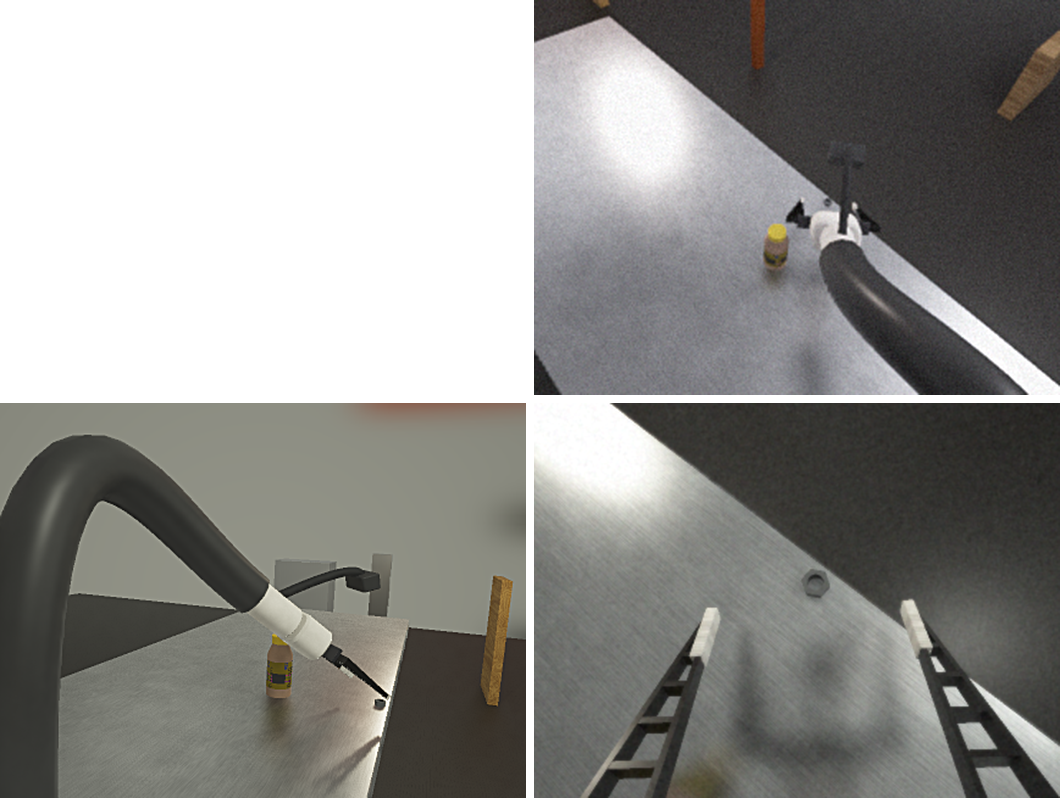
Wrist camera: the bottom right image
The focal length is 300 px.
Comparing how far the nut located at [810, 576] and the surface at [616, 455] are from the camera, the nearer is the nut located at [810, 576].
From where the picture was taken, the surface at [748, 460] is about 1020 millimeters away.
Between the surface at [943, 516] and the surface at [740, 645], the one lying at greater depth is the surface at [943, 516].
